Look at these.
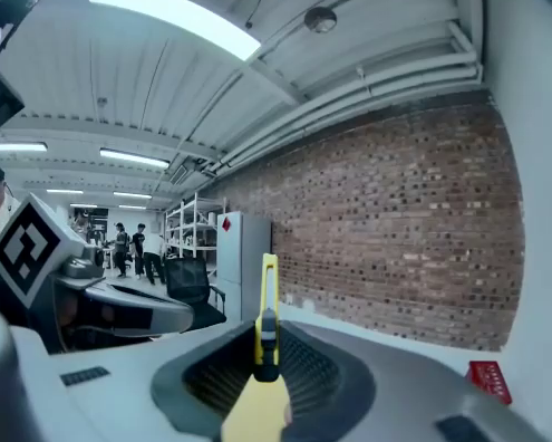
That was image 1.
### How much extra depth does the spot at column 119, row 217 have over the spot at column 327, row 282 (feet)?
7.7ft

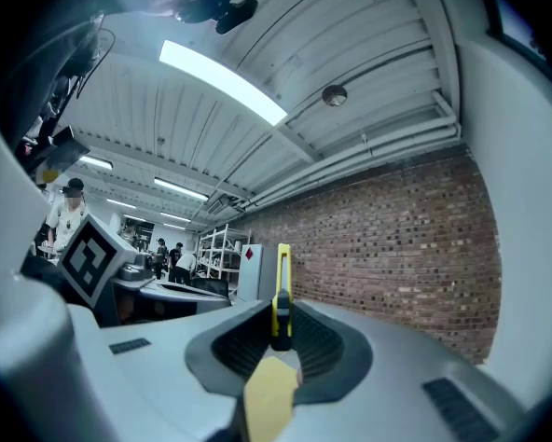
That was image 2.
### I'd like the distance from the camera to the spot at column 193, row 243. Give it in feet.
16.3ft

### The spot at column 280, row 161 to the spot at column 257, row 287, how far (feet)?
6.0ft

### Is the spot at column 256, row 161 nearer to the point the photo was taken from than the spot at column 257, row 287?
nope

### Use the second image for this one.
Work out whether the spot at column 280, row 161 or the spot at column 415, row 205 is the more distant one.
the spot at column 280, row 161

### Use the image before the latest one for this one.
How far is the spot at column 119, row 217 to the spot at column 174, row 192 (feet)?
6.5ft

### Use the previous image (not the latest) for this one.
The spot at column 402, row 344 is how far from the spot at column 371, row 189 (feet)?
4.6ft

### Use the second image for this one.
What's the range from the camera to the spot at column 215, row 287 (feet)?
5.2ft

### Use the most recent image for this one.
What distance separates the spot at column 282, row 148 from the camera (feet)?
6.1ft

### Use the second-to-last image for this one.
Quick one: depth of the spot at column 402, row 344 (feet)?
3.4ft

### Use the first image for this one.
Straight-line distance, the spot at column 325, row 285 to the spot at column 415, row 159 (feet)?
4.7ft

